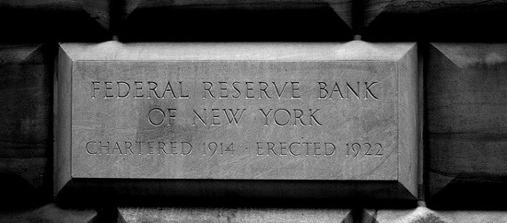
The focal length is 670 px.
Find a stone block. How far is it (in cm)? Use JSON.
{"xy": [241, 118], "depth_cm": 274.4}
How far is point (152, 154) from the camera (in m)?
2.755
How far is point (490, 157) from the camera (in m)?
2.729
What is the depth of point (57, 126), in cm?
279.6
